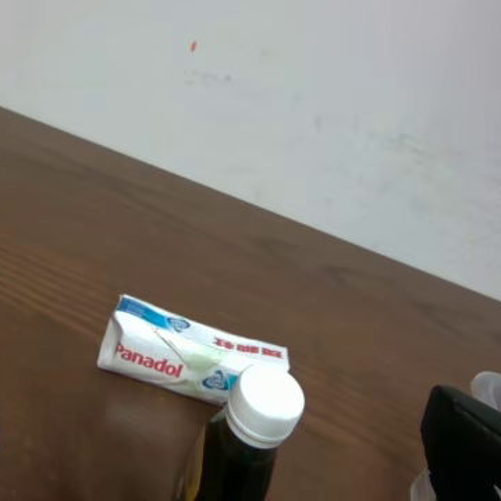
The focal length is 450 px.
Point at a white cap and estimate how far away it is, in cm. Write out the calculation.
Location: (265, 411)
Edges: (246, 442), (282, 371)
Apparent span = √((282 − 246)² + (442 − 371)²) = 80 px
Physical span ≈ 3.3 cm
Distance = focal length × physical span ÷ apparent span = 450 × 3.3 ÷ 80 = 18.6 cm
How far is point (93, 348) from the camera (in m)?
0.332
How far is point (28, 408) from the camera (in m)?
0.276
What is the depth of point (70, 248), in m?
0.428
